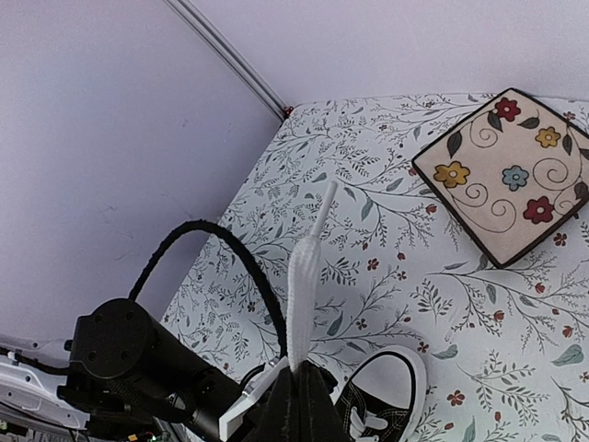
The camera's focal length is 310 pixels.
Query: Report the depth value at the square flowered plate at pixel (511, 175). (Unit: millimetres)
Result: approx. 321 millimetres
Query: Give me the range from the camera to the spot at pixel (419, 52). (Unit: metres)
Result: approx. 0.430 metres
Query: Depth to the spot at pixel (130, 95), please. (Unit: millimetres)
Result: approx. 559 millimetres
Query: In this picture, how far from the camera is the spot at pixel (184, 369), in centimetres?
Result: approx. 20.1 centimetres
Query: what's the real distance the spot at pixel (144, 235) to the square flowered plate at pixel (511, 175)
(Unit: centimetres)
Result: approx. 68.8 centimetres
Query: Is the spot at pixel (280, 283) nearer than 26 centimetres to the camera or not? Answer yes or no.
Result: no
